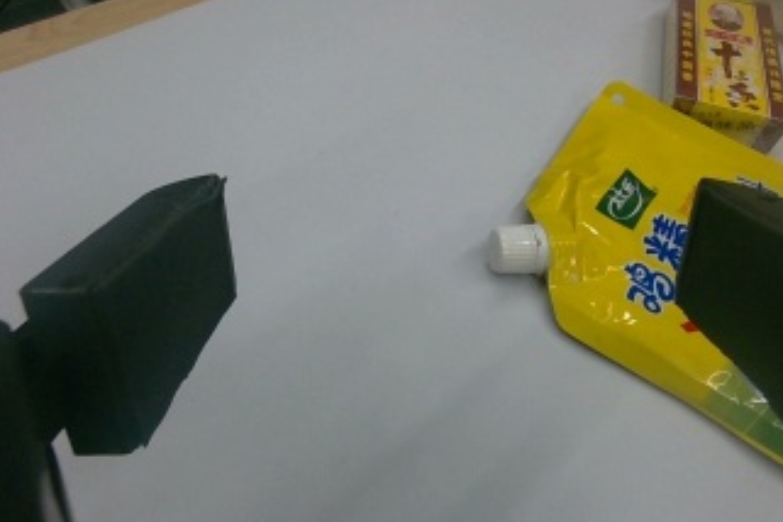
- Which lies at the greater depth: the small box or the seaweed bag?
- the small box
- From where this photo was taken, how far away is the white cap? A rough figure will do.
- 22 centimeters
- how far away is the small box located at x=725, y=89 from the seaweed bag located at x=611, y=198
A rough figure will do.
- 11 centimeters
